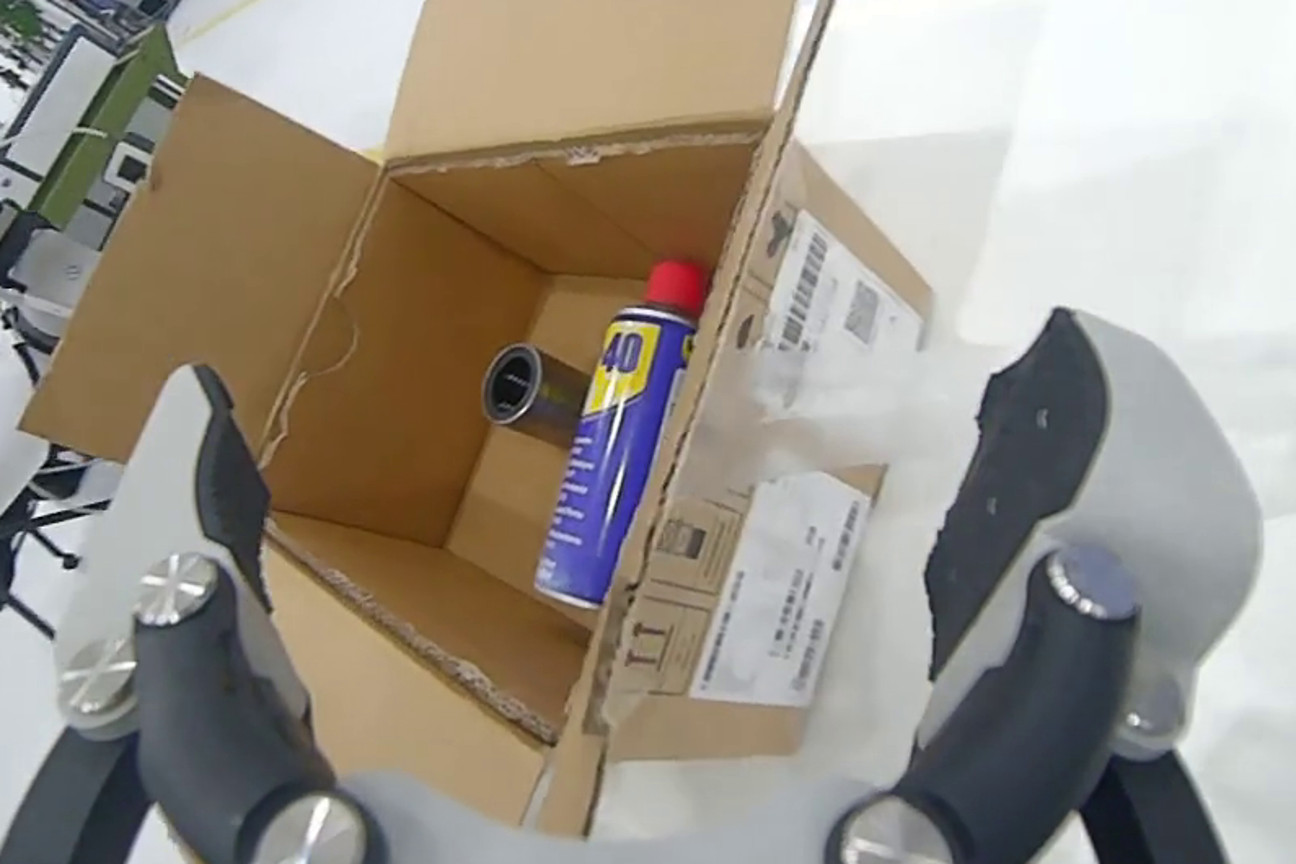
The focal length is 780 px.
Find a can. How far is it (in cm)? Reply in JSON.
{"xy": [638, 374], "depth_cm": 41.5}
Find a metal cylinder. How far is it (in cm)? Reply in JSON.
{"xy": [528, 392], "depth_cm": 44.7}
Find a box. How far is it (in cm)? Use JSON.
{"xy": [594, 118], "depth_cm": 35.6}
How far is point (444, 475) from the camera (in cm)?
54.6
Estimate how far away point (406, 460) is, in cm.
52.4
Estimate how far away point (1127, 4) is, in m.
0.388
